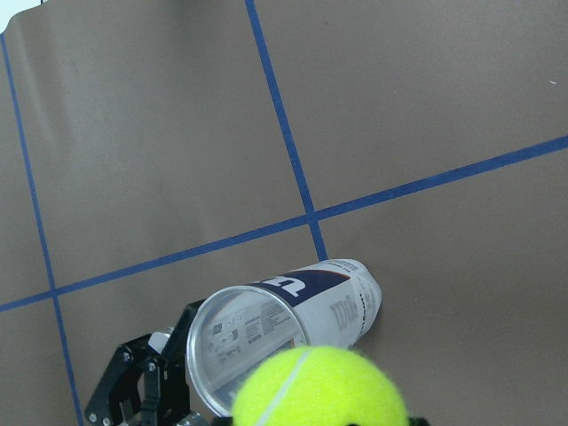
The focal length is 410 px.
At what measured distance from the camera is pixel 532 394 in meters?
0.352

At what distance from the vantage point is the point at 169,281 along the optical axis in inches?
19.74

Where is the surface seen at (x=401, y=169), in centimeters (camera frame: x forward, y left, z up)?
(39.3, -11.3, 4.1)

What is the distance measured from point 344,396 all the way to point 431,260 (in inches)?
10.25

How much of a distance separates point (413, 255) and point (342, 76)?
0.191 meters

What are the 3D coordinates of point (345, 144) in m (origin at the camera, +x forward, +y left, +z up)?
(0.414, -0.062, 0.068)

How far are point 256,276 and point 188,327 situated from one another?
20.8cm

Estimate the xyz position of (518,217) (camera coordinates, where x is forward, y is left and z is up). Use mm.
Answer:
(355, -204, -6)

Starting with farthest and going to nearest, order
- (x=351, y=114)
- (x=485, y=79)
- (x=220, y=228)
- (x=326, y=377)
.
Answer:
1. (x=220, y=228)
2. (x=351, y=114)
3. (x=485, y=79)
4. (x=326, y=377)

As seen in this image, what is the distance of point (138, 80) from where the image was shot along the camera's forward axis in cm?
51.5

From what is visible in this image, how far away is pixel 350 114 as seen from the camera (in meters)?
0.412

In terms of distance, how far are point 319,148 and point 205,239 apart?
0.171 m

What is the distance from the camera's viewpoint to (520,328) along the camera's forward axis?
0.355 metres

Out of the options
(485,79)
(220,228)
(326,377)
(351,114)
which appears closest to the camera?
(326,377)

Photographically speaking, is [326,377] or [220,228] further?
[220,228]

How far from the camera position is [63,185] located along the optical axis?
570mm

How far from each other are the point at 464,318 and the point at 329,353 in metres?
0.254

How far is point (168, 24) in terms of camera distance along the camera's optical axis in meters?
0.497

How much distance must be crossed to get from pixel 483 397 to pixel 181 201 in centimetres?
37.3

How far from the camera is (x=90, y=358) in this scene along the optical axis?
554 millimetres

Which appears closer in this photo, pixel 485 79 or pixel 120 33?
pixel 485 79

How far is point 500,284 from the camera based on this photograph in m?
0.361
